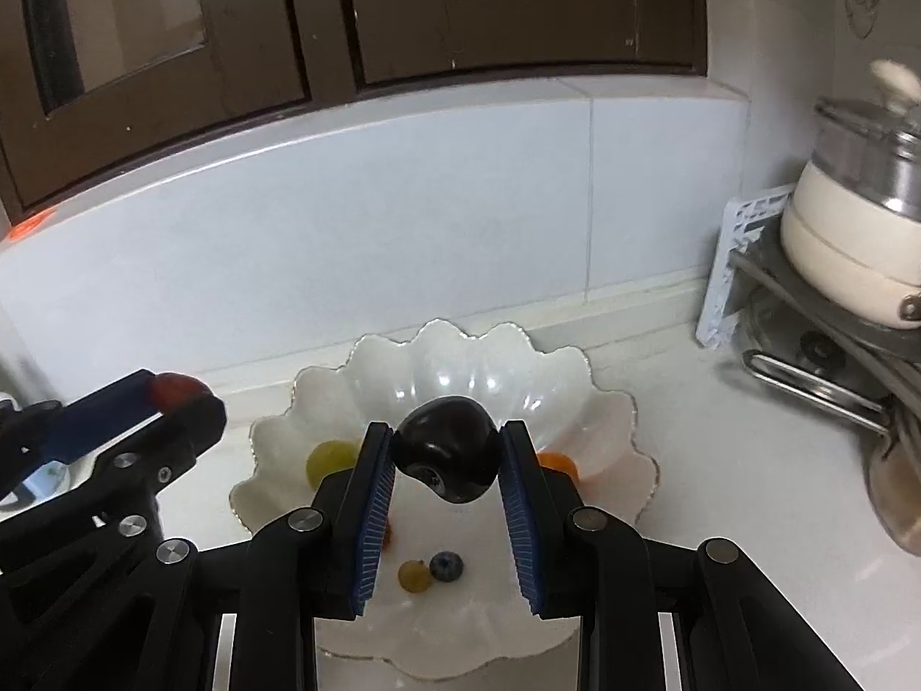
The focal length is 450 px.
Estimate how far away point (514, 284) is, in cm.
40.1
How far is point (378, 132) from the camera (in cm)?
30.1
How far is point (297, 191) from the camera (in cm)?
31.4
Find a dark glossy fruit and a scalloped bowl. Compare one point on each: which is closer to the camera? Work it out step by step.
Dark glossy fruit: pixel (445, 445), depth ≈ 11.1 cm
Scalloped bowl: pixel (474, 621), depth ≈ 23.3 cm
Comparison: 11.1 < 23.3
Answer: dark glossy fruit
